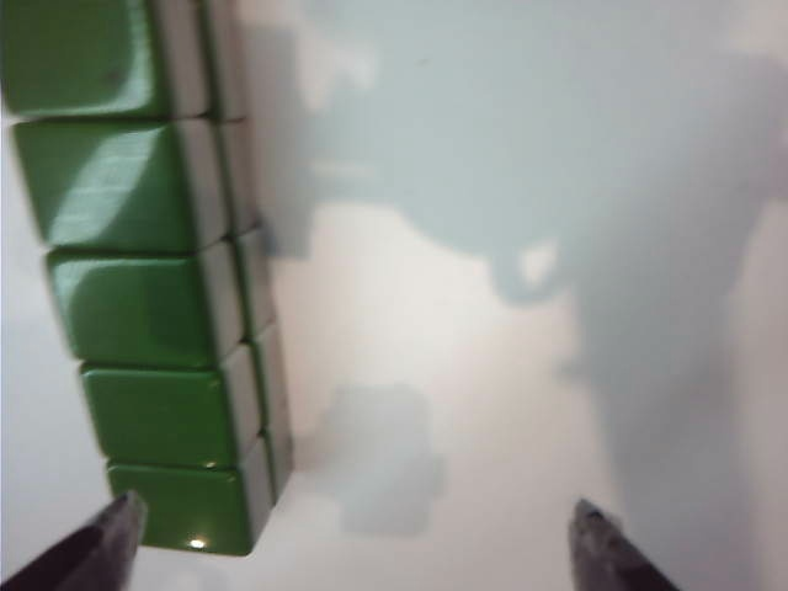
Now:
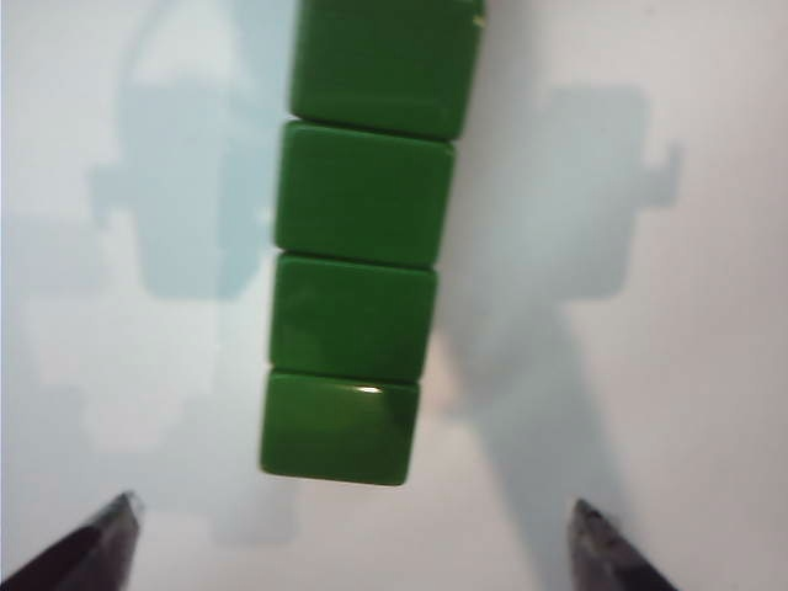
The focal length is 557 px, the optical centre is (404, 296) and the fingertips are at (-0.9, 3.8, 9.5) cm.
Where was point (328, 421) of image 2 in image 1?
[167, 504]
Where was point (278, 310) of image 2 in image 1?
[97, 413]
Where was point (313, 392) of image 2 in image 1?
[147, 479]
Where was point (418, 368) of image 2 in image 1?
[230, 457]
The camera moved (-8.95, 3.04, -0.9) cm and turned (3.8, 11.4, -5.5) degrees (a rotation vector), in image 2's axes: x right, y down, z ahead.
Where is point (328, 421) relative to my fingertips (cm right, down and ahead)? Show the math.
Same point in image 1: (167, 504)
Lens distortion: small
With the camera's turn undone = (167, 504) rotated by (-3.8, -11.4, 5.5) degrees = (-12, 542)
Shift in x = -12 - 328 = -340 px
Pixels from centre = -12 - 404 = -416 px
Depth = (focal length · move right - pixels from centre · move ahead) / shift = (557 · (-8.95) - (-416) · (-0.9)) / (-340) = (-4985.15 - 374.4) / (-340) = -5359.55 / (-340) = 15.8 cm
Right of the camera = (x - centre x) · depth / focal length = (328 - 404) · 15.8 / 557 = -2.2 cm
Down from the camera = (y - centre y) · depth / focal length = (421 - 296) · 15.8 / 557 = 3.5 cm
From the fingertips = (right, down, depth) - fingertips = (-2.2, 3.5, 15.8) - (-0.9, 3.8, 9.5) = (-1.3, -0.3, 6.3) cm
Between the fingers? no
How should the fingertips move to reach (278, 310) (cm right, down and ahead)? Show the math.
Same point in image 1: (97, 413)
Lens distortion: small
With the camera's turn undone = (97, 413) rotated by (-3.8, -11.4, 5.5) degrees = (-89, 432)
Shift in x = -89 - 278 = -367 px
Pixels from centre = -89 - 404 = -493 px
Depth = (focal length · move right - pixels from centre · move ahead) / shift = (557 · (-8.95) - (-493) · (-0.9)) / (-367) = (-4985.15 - 443.7) / (-367) = -5428.85 / (-367) = 14.8 cm
Right of the camera = (x - centre x) · depth / focal length = (278 - 404) · 14.8 / 557 = -3.3 cm
Down from the camera = (y - centre y) · depth / focal length = (310 - 296) · 14.8 / 557 = 0.4 cm
From the fingertips = (right, down, depth) - fingertips = (-3.3, 0.4, 14.8) - (-0.9, 3.8, 9.5) = (-2.4, -3.4, 5.3) cm
Between the fingers? no
